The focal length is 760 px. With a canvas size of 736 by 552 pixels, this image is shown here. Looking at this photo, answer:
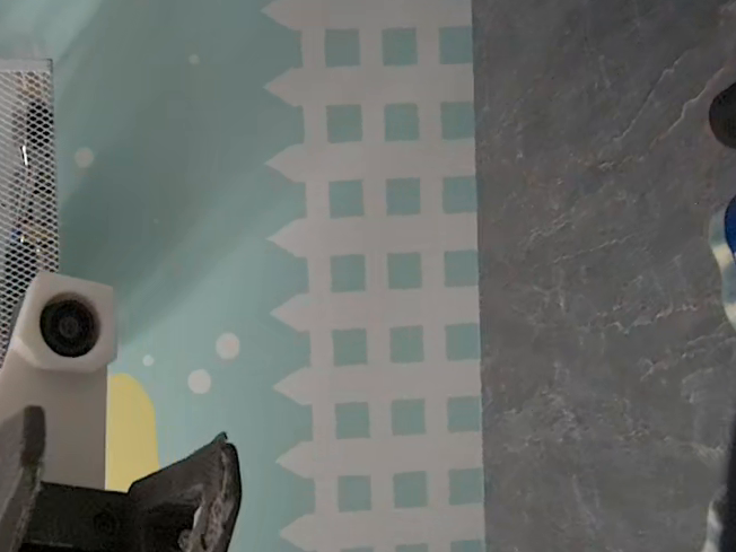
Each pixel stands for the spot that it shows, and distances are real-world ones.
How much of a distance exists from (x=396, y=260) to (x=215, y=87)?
21.3 cm

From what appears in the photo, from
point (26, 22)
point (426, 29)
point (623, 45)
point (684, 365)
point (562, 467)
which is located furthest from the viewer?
point (426, 29)

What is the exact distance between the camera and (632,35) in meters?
0.430

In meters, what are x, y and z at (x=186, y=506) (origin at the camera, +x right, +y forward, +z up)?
(-0.054, 0.215, -0.063)

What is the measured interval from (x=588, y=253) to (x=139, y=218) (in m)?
0.356

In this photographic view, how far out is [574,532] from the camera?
503 mm

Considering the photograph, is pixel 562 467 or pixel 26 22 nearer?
pixel 562 467

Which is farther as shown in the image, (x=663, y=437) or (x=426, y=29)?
(x=426, y=29)

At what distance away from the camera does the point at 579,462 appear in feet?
1.629

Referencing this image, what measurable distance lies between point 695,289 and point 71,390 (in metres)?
0.290

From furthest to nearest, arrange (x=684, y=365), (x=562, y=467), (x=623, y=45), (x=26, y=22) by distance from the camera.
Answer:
(x=26, y=22) > (x=562, y=467) > (x=623, y=45) > (x=684, y=365)

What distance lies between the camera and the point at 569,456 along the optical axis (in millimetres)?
507

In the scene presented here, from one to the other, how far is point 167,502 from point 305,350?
45.3 centimetres

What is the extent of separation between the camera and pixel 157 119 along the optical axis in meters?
0.630

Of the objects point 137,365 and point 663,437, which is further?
point 137,365

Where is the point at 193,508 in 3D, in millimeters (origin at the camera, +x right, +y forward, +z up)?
(-52, 214, -63)

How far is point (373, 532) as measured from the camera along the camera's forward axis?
27.34 inches

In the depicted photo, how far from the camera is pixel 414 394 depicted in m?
0.700

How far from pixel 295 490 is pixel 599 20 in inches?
16.63

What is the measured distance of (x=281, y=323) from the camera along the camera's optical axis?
0.666 m

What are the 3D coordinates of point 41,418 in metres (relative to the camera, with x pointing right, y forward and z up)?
(-0.079, 0.169, -0.032)

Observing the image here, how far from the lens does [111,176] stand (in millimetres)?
621

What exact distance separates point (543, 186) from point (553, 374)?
11.2cm
